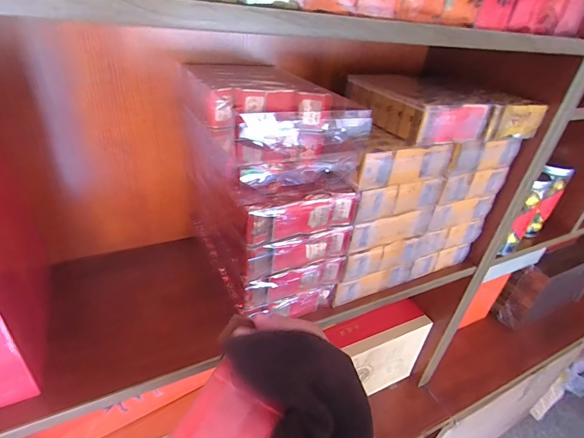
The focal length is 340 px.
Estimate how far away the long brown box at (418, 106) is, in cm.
56.4
